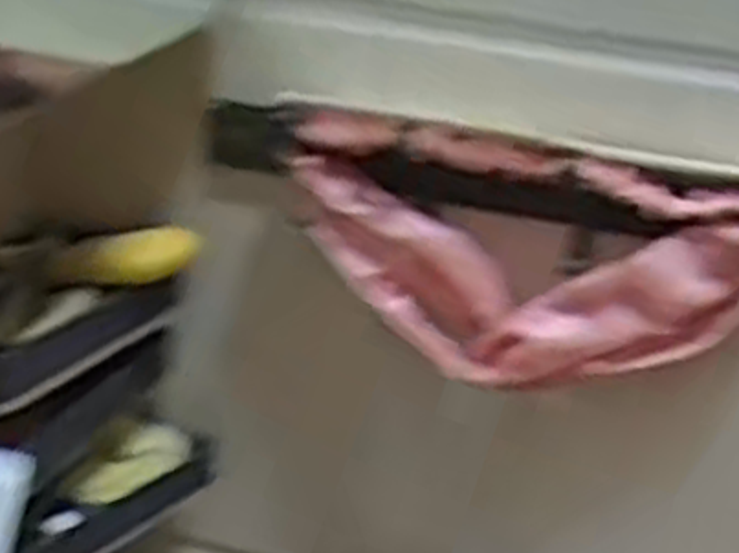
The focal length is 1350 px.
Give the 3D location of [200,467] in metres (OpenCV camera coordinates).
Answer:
(-0.083, 0.094, 0.669)

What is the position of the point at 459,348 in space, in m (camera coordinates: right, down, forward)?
(0.038, 0.031, 0.577)

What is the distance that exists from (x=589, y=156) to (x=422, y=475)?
0.21m

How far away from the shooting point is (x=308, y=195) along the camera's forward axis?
576 millimetres

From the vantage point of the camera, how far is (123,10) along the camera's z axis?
2.085ft

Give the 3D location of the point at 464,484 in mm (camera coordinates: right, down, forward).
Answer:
(47, 103, 666)

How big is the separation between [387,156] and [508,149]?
0.06 metres

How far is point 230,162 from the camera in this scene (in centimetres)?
63.0

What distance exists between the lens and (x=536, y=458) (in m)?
0.64

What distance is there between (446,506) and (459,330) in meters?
0.13

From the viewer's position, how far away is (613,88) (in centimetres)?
55.4

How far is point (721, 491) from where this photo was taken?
611mm

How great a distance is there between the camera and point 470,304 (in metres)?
0.58

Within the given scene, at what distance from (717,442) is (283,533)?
246 mm

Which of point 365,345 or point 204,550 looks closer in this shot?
point 365,345

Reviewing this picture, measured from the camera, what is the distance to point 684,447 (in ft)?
1.98

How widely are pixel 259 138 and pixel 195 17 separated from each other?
2.31 inches

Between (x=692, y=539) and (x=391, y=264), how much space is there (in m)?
0.20

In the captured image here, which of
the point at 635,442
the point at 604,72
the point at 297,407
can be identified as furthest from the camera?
the point at 297,407

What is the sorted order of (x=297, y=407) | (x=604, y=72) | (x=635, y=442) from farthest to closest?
(x=297, y=407), (x=635, y=442), (x=604, y=72)

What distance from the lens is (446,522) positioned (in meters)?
0.68

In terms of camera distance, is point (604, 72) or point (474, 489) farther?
point (474, 489)

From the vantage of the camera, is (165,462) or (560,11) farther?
(165,462)
